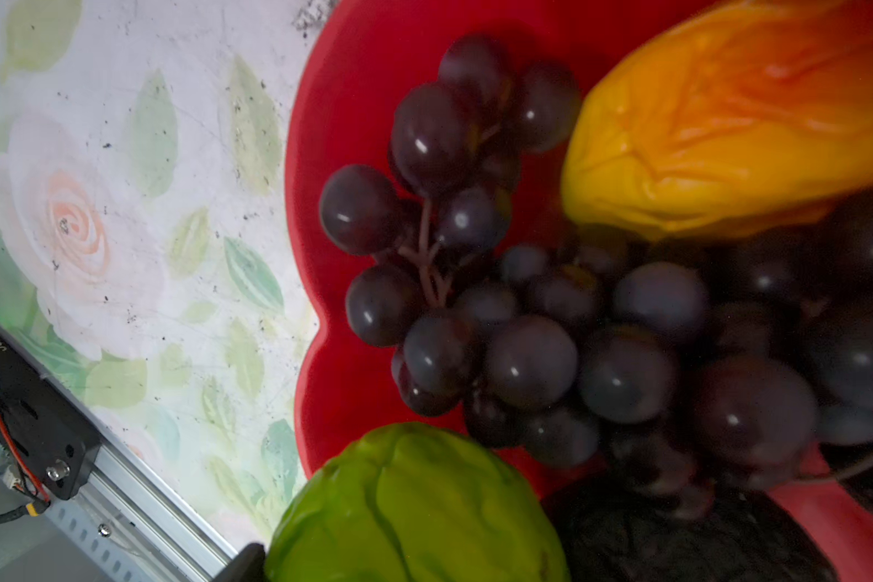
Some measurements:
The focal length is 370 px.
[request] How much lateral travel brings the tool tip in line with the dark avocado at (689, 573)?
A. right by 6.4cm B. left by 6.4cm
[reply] A
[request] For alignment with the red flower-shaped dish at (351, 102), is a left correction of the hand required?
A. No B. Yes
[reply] B
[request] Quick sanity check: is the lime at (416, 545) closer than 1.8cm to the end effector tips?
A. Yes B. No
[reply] B
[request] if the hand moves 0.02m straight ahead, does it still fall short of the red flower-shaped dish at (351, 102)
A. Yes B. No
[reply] A
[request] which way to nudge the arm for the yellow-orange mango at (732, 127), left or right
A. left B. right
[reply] B
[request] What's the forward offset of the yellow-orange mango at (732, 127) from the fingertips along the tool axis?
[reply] 1.1cm
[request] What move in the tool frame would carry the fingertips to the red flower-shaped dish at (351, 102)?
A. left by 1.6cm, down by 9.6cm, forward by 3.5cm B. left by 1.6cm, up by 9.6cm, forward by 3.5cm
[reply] B
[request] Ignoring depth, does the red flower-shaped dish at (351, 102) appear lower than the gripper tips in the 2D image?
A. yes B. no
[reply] B
